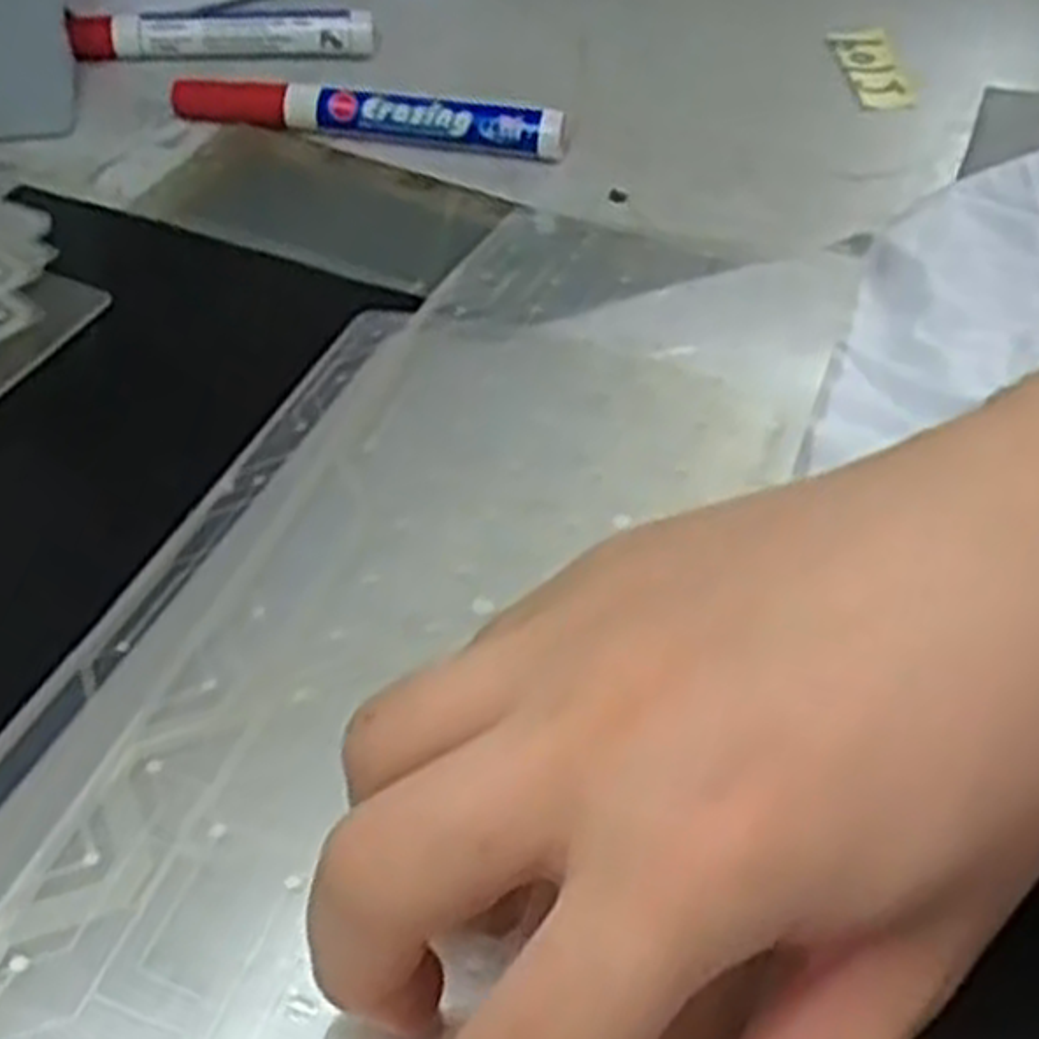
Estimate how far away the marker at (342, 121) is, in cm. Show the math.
Edge pixels: (169, 91), (566, 138)
Real size across the view ≈ 13.7 cm
Size in the image = √((566 − 169)² + (138 − 91)²) = 400 px
Focal length ≈ 1360 px
Distance from the camera = focal length × real size / size in the image = 1360 × 13.7 / 400 = 46.6 cm
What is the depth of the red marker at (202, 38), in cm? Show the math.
Edge pixels: (69, 36), (375, 34)
Real size across the view ≈ 11.4 cm
Size in the image = √((375 − 69)² + (36 − 34)²) = 306 px
Distance from the camera = focal length × real size / size in the image = 1360 × 11.4 / 306 = 50.7 cm
